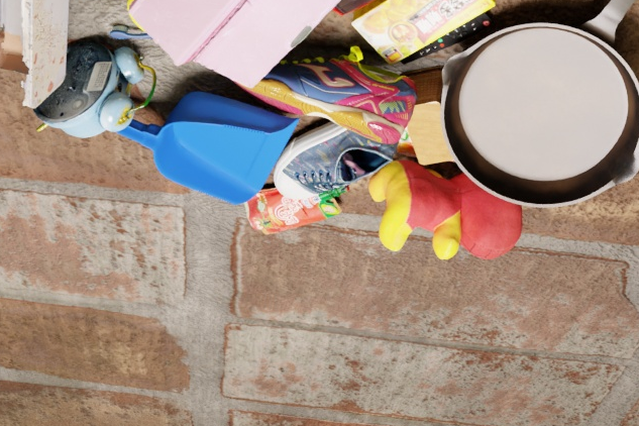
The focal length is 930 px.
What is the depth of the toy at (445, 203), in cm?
122.3
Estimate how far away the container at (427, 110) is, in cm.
114.4
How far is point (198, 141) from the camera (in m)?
1.170
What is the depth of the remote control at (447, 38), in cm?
109.0
